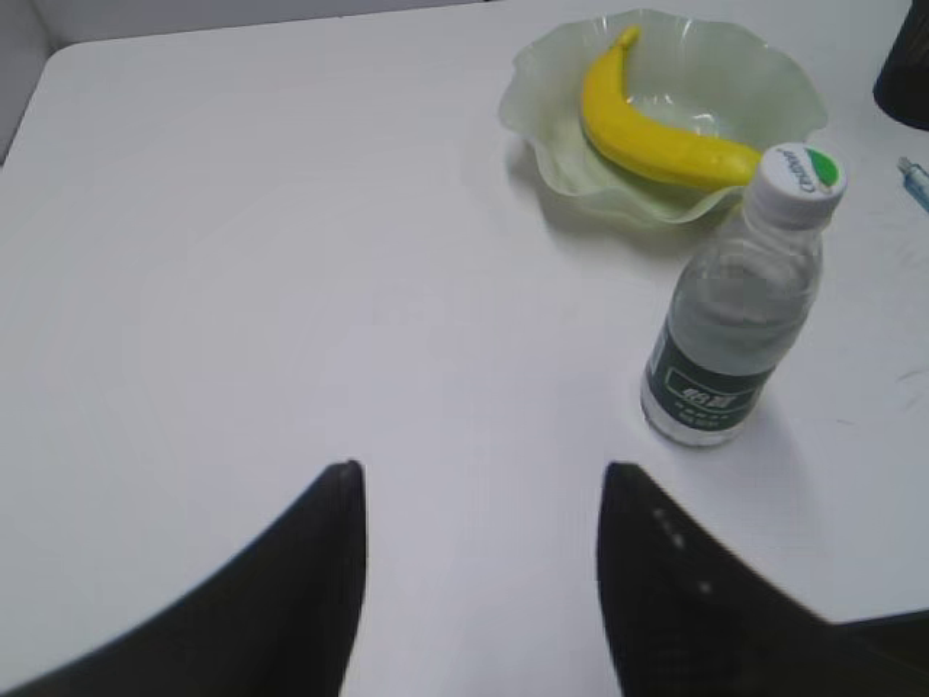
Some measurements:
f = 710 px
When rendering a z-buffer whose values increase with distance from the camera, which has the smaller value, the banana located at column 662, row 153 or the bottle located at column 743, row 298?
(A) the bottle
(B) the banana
(A) the bottle
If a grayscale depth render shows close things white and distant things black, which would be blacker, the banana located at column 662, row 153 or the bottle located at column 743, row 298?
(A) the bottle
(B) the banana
(B) the banana
